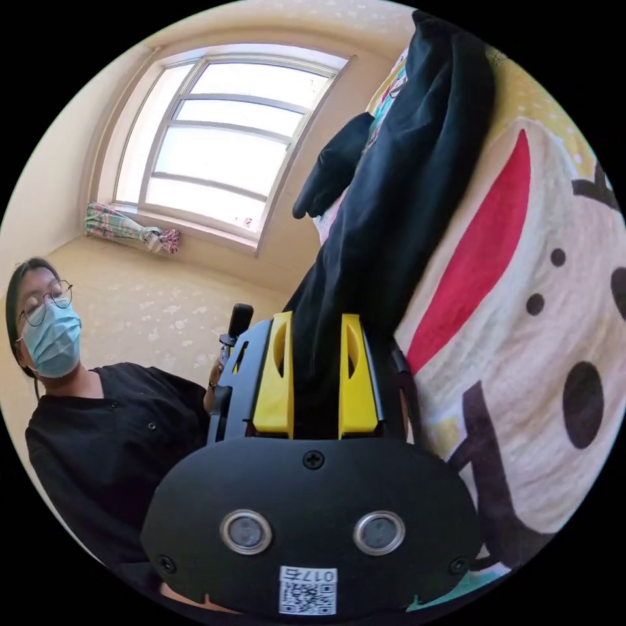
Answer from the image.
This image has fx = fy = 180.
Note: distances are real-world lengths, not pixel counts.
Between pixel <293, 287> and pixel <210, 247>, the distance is 0.82m.
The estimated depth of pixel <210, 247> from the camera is 1.37m.
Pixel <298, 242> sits 1.37m from the camera.
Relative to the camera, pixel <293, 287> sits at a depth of 1.61m.
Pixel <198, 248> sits 1.36m from the camera.
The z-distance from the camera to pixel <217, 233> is 1.34m.
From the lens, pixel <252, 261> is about 1.47m away.
